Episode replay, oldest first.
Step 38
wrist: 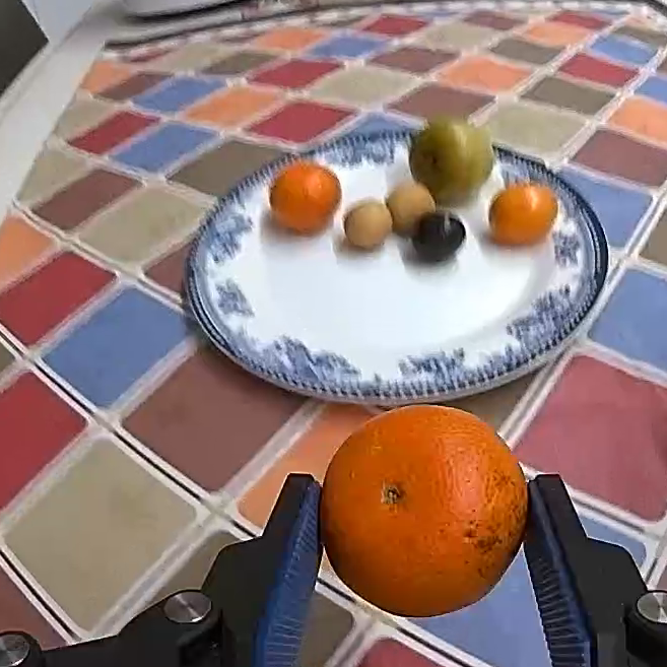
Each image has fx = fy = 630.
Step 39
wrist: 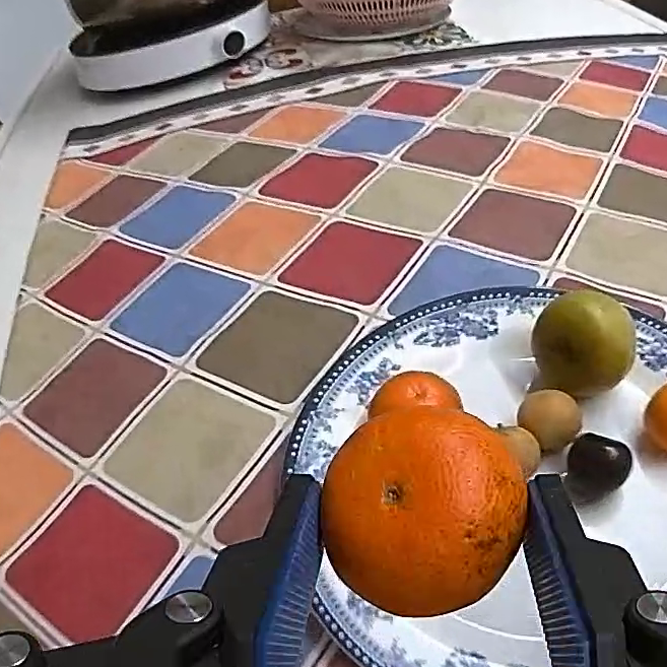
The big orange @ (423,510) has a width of 3.7 cm.
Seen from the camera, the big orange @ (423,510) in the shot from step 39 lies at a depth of 10.0 cm.
